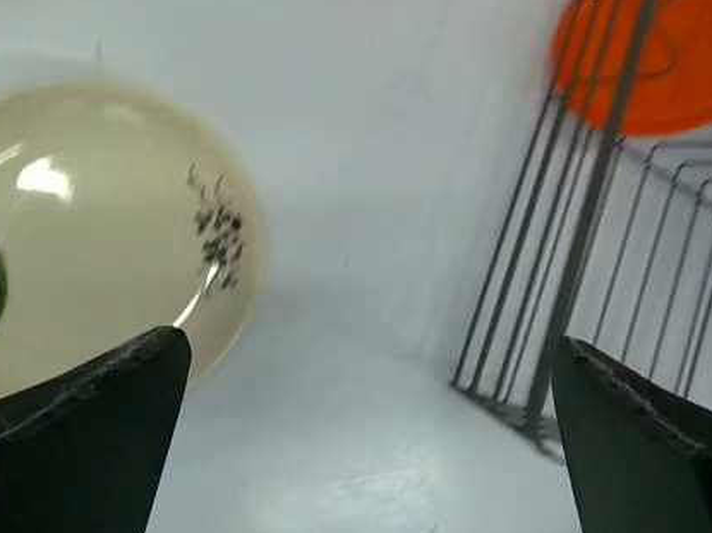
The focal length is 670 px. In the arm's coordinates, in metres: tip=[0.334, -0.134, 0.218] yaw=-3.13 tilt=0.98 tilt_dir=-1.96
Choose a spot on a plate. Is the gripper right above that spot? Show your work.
Plate: pixel (78, 216)
Spot straight below the gripper: (176, 304)
Gap right in the image ≈ -0.045 m
Gap up in the image ≈ 0.041 m
Image right, in the arm's axes = (cos(yaw), sin(yaw)) = (cos(-3.13), sin(-3.13)) = (-1.000, -0.012)
Image up, in the arm's axes = (-sin(yaw), cos(yaw)) = (0.012, -1.000)
Move = gap right × image right + gap up × image up = -0.045 × (-1.000, -0.012) + 0.041 × (0.012, -1.000) = (0.045, -0.040) m
Target = tip + move = (0.334, -0.134) + (0.045, -0.040) = (0.379, -0.174) m
Length of the move = √(0.045² + (-0.040)²) = 0.060 m
Lined up (within 0.02 m)? 0.060 ≥ 0.02, so no
